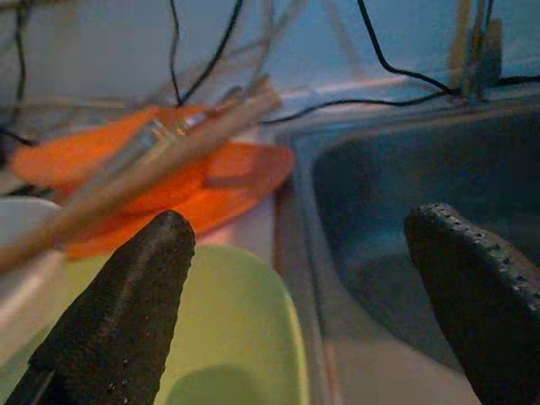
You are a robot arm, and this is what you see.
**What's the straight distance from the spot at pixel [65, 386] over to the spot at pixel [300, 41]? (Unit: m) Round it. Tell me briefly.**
~0.45 m

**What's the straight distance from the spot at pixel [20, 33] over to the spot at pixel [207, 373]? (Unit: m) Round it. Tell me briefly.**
~0.51 m

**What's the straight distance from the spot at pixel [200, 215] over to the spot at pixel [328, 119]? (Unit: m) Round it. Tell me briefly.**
~0.26 m

